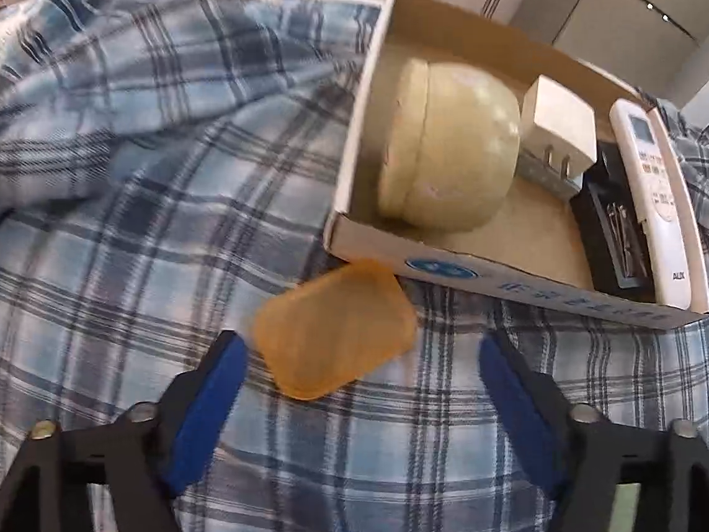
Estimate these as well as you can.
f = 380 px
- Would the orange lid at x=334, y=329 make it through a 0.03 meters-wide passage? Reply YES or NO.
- NO
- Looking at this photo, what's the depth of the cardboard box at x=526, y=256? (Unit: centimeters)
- 19.1 centimeters
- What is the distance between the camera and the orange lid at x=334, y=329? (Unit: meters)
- 0.138 meters
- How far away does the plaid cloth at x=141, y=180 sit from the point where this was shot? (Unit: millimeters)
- 158 millimeters
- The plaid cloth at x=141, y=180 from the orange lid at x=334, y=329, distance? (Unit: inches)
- 4.5 inches
